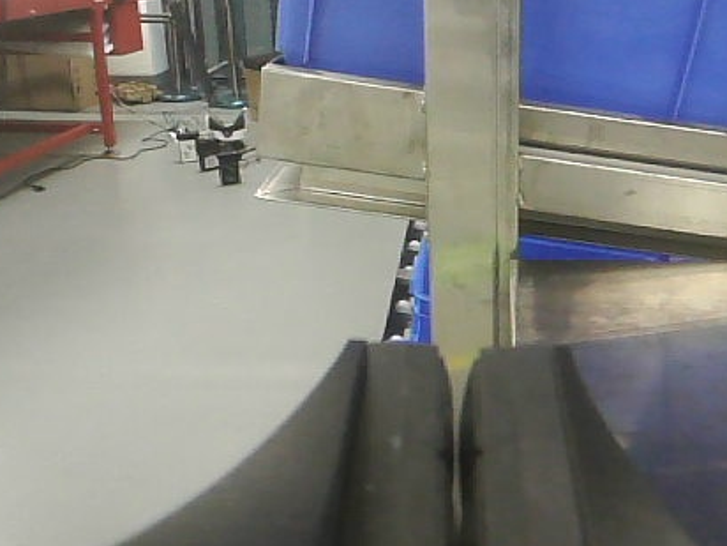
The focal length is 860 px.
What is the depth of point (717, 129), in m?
0.65
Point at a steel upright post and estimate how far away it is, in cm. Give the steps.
Location: (472, 80)
Edge pixels: (426, 109), (517, 109)
Apparent size = 517 - 426 = 91 px
Real size ≈ 6.3 cm
Distance = focal length · real size / apparent size = 860 · 6.3 / 91 = 59.5 cm
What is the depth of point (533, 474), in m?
0.09
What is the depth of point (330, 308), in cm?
235.8
